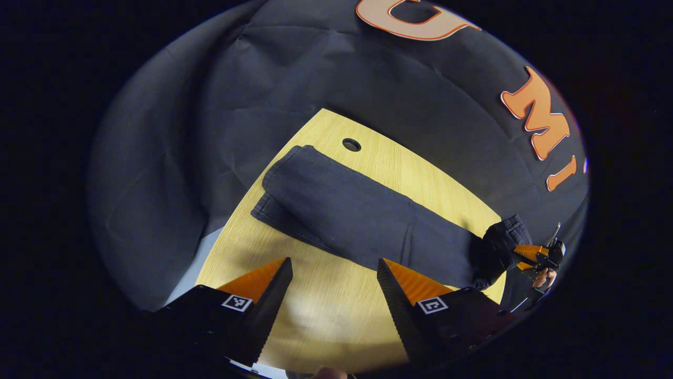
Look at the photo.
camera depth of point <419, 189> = 37 centimeters
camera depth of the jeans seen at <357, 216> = 26 centimeters
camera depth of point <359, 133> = 39 centimeters
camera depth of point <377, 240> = 25 centimeters
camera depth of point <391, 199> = 30 centimeters
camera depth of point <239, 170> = 52 centimeters
